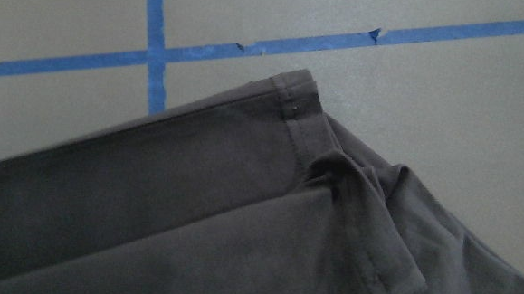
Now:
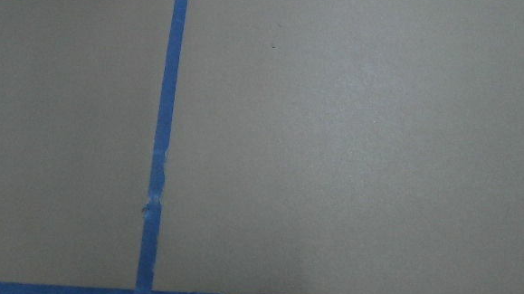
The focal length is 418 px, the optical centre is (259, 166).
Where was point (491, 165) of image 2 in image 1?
out of view
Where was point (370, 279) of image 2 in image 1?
[381, 14]
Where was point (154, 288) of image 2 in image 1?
[166, 46]
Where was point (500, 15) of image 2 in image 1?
out of view
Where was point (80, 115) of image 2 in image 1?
out of view
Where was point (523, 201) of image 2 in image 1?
out of view
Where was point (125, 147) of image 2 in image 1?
out of view
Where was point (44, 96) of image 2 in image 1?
out of view
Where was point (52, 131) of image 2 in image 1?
out of view
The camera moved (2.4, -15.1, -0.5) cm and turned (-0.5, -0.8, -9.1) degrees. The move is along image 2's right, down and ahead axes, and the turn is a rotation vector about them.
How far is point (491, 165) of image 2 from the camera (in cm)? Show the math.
Match in image 1: out of view, so can't triangulate
Depth ≈ 29.3 cm
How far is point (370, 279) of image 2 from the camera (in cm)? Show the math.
Match in image 1: (381, 14)
Lens distortion: small
Corrected for the turn = (381, 14) rotated by (0.5, 0.8, 9.1) degrees = (411, 31)
Shift in y = 31 - 279 = -248 px
Pixels from centre = 31 - 166 = -135 px
Depth = (focal length * move down - pixels from centre * move ahead) / shift = (418 * (-15.1) - (-135) * (-0.5)) / (-248) = (-6311.8 - 67.5) / (-248) = -6379.3 / (-248) = 25.7 cm
